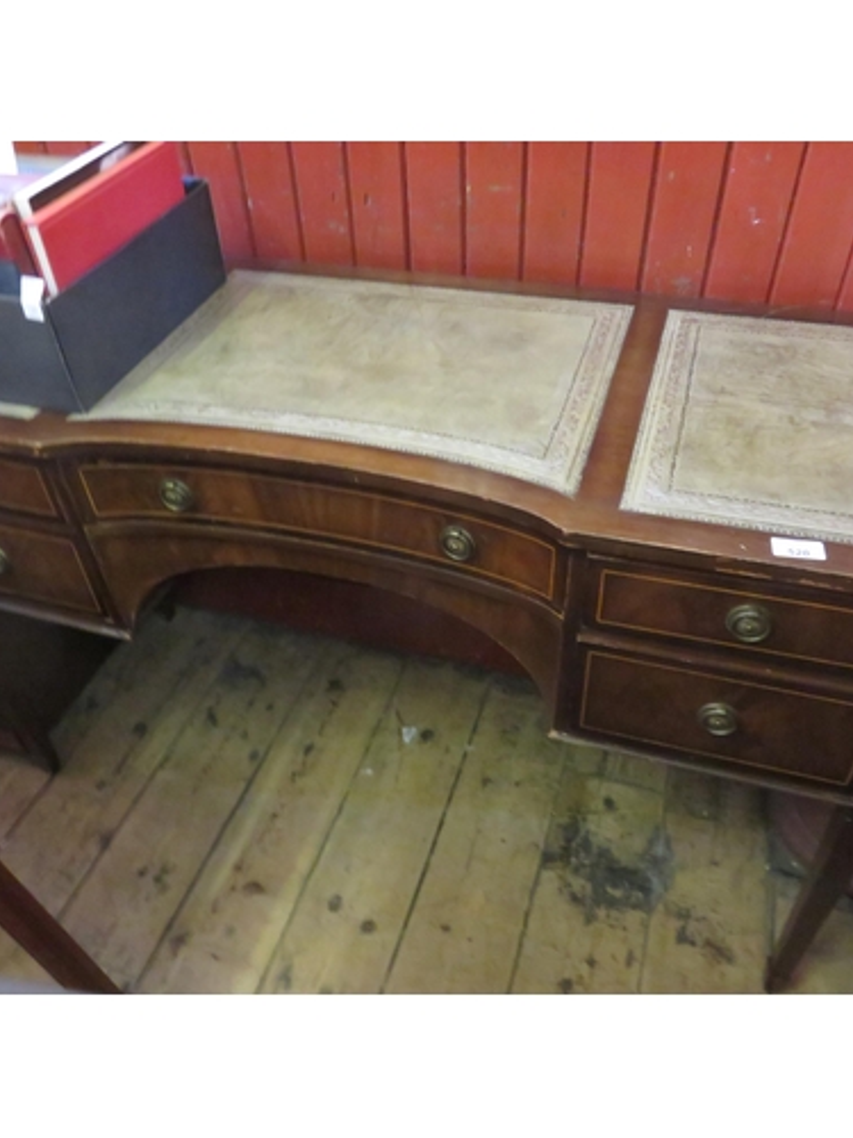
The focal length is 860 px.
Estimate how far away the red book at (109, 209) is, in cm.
100.6
